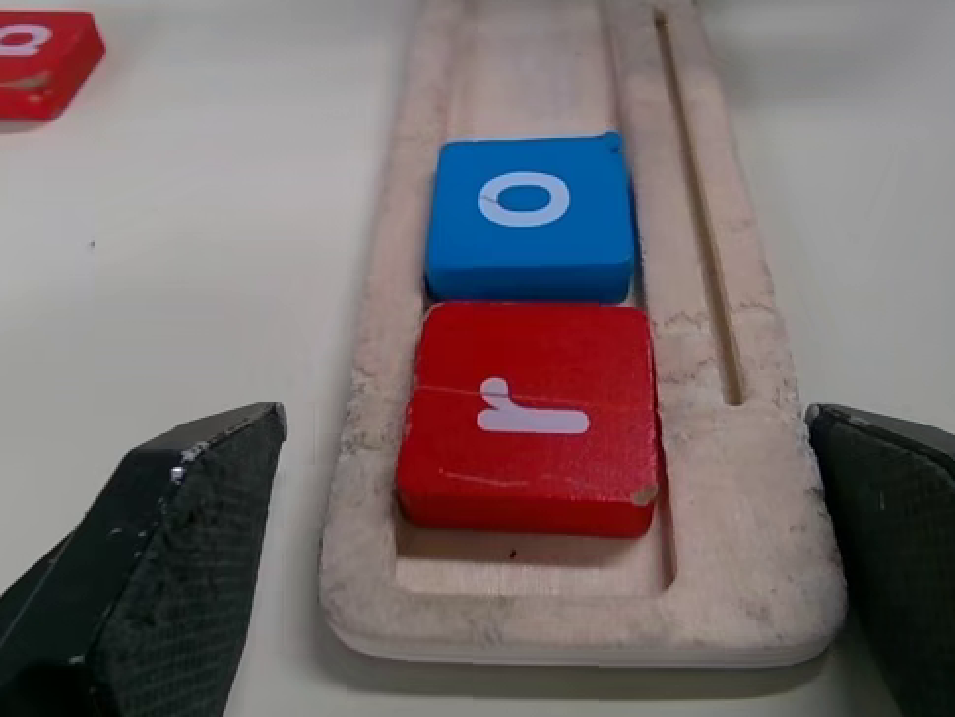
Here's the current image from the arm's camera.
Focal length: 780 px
| the red tile at pixel <532, 414> physical width (inches) | 1.1 |
| the red tile at pixel <532, 414> range from camera (inches) | 3.5 |
| the wooden tray camera range (inches) | 5.9 |
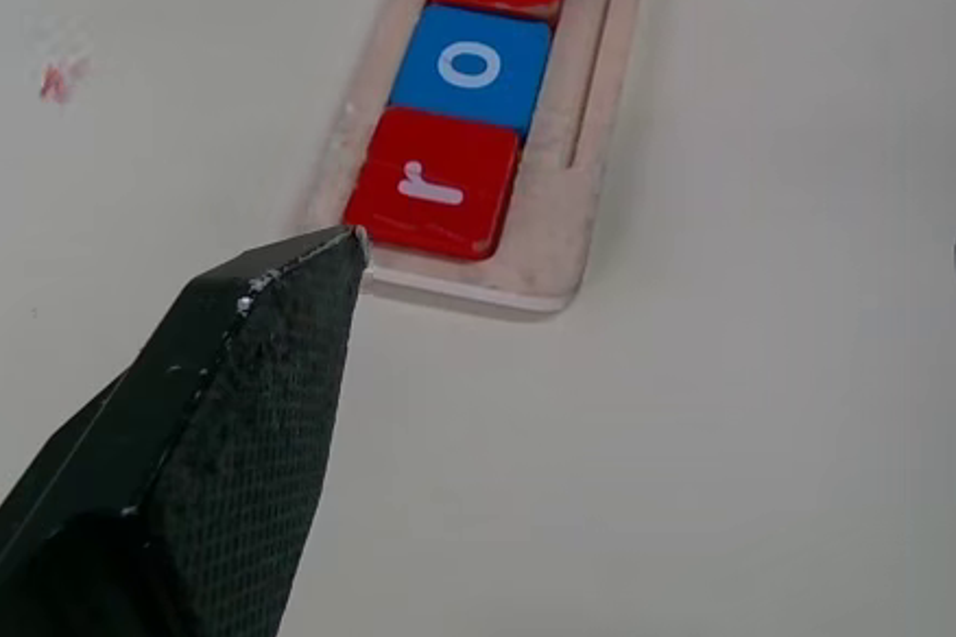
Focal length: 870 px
| the red tile at pixel <435, 184> range from camera (inches) | 7.0 |
